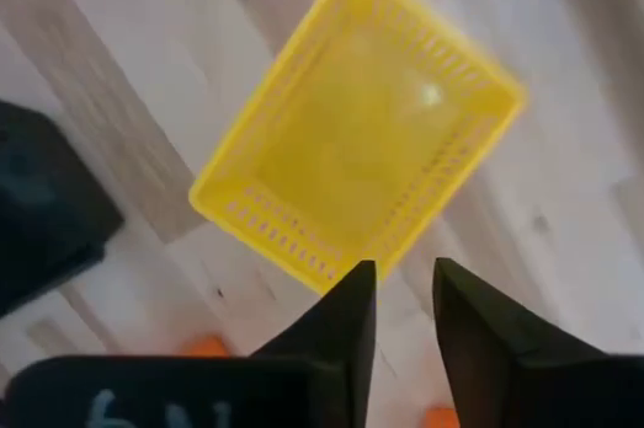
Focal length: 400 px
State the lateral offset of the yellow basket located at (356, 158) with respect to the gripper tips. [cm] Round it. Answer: left 2 centimeters
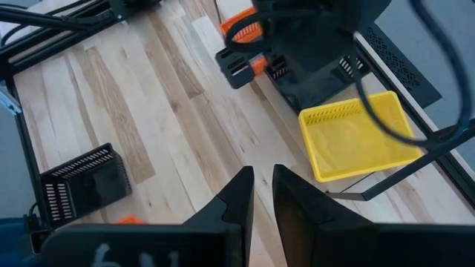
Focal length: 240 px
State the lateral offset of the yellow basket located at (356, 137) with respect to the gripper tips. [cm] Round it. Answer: right 19 centimeters
